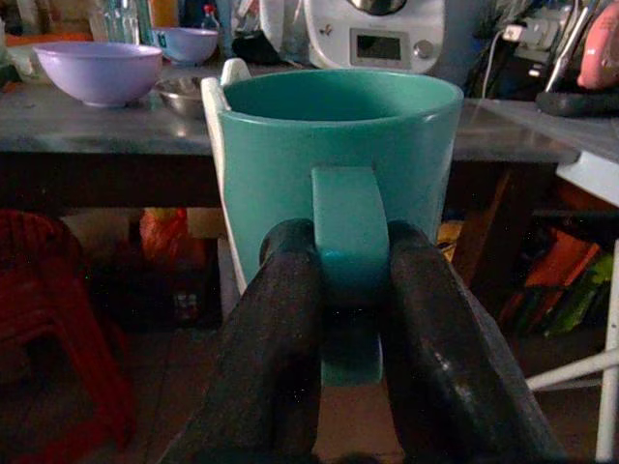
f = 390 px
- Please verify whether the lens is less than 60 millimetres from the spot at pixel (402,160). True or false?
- False.
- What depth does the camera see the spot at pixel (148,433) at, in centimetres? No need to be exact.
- About 88 centimetres from the camera.
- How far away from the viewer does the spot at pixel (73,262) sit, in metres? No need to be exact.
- The depth is 0.69 metres.
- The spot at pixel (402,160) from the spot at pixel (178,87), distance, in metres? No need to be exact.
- I get 0.52 metres.
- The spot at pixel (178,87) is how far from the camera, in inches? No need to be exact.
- That's 21 inches.
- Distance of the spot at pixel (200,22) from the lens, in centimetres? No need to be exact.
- I'd estimate 93 centimetres.
